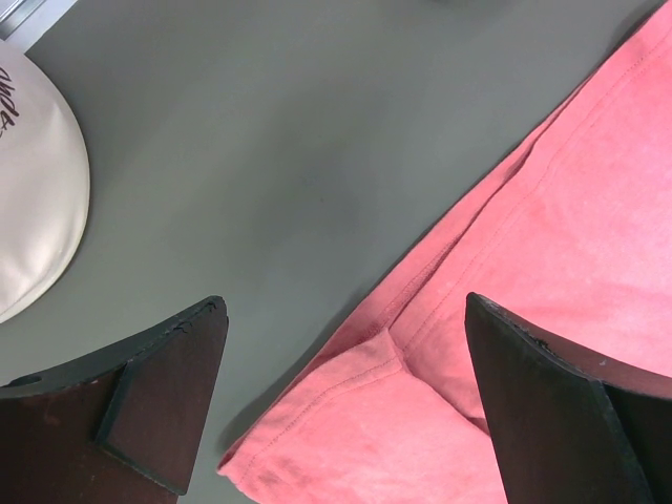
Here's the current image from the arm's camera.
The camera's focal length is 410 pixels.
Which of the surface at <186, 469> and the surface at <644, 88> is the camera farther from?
surface at <644, 88>
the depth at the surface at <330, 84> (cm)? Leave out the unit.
23.0
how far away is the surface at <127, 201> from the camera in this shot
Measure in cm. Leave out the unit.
22.0
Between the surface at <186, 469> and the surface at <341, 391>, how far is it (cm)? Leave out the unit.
11.4
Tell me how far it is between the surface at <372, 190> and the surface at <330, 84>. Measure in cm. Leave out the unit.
6.4
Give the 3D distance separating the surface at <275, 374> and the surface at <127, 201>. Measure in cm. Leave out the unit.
12.5
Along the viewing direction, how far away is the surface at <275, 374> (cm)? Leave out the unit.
23.1
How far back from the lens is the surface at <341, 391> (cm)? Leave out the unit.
21.7
